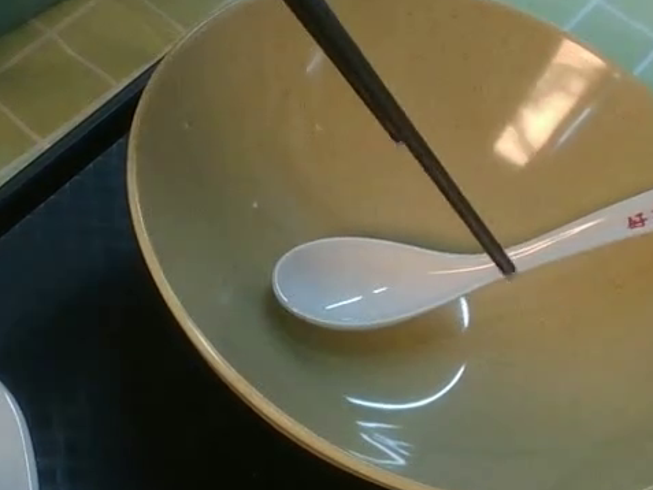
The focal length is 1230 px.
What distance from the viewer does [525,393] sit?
468 millimetres

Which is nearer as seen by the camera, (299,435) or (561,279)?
(299,435)

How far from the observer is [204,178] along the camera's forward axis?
1.471 ft

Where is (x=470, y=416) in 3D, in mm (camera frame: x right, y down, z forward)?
(52, 63, 461)

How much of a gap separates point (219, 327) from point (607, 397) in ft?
0.454

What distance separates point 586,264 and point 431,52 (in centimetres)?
10.0

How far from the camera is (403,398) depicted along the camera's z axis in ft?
1.524

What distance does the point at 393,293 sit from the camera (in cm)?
48.4

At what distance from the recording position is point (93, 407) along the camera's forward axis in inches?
16.70

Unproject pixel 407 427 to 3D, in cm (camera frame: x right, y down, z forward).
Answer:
(2.9, 6.6, 45.4)

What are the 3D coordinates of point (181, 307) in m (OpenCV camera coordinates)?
(-0.043, 0.018, 0.367)

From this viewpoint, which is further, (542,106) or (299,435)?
(542,106)

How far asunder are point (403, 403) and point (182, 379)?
8.3 centimetres

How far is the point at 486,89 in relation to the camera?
19.77 inches

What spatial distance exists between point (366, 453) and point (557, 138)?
151mm

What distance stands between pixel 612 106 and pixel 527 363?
102 millimetres

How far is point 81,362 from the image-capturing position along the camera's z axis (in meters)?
0.434

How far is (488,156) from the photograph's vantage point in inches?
19.91

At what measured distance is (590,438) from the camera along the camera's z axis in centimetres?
43.3

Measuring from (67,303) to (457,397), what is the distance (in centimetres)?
14.9
